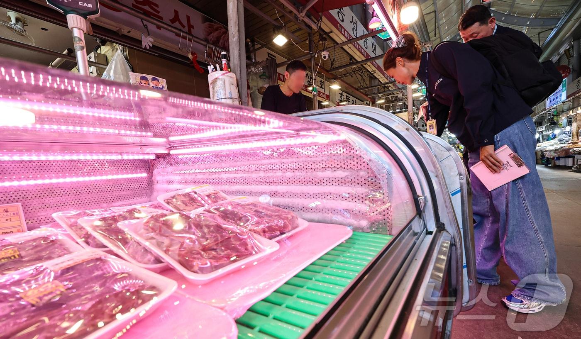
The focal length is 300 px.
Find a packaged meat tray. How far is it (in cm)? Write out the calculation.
Location: (198, 244)
Opposite edges: (117, 224), (277, 248)
Apparent size = √((277 − 117)² + (248 − 224)²) = 162 px
Real size ≈ 23.5 cm
Distance = focal length × real size ÷ apparent size = 300 × 23.5 ÷ 162 = 43.5 cm
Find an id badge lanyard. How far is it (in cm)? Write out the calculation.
Location: (430, 120)
Opposite edges: (425, 54), (431, 133)
Apparent size = √((431 − 425)² + (133 − 54)²) = 79 px
Real size ≈ 34.5 cm
Distance = focal length × real size ÷ apparent size = 300 × 34.5 ÷ 79 = 131.0 cm
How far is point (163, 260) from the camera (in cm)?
39.7
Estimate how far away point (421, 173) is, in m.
0.56
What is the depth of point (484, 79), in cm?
71.5
